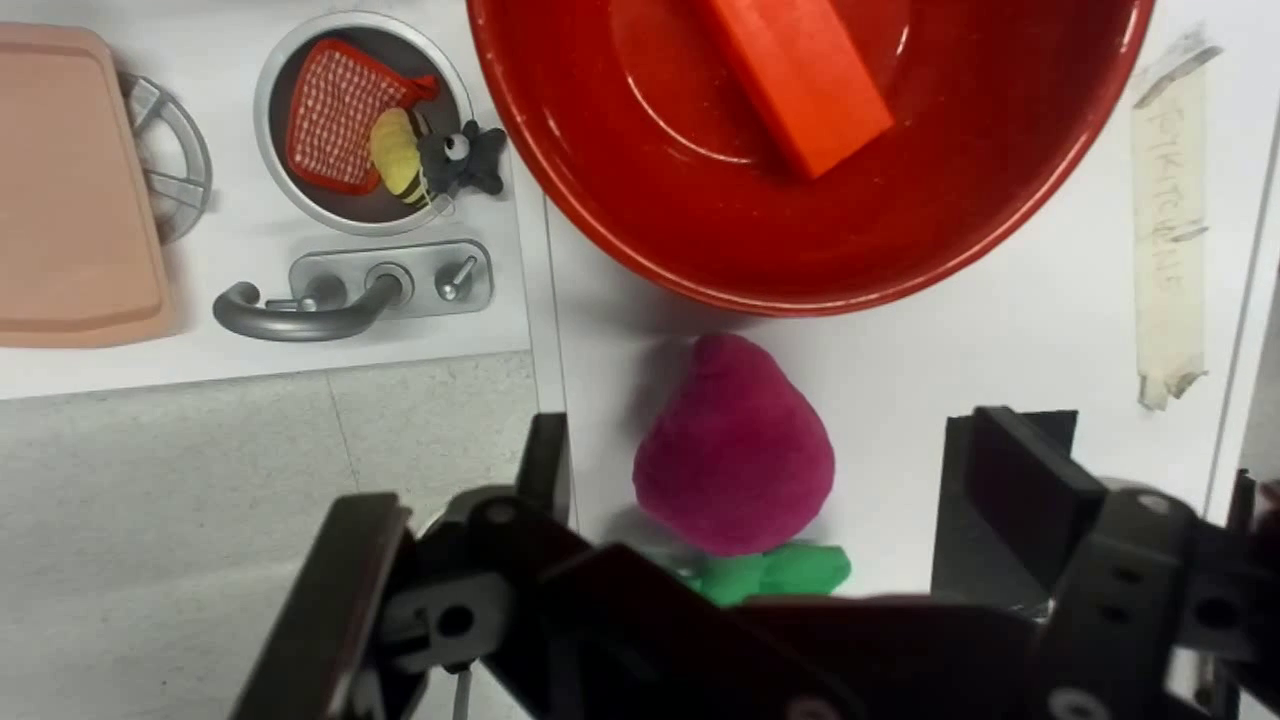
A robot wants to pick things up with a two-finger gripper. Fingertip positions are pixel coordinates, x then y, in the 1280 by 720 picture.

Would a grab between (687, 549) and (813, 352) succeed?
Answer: Yes

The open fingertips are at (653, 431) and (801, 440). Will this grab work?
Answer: No

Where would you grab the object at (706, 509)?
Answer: [[608, 501], [835, 383]]

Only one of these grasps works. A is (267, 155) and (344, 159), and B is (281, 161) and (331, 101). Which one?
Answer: A

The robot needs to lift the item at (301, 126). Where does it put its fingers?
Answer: [[283, 113], [332, 120]]

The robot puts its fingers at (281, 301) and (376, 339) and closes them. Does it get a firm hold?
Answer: No

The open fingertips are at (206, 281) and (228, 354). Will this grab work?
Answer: No

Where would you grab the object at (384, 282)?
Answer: [[264, 275], [292, 351]]

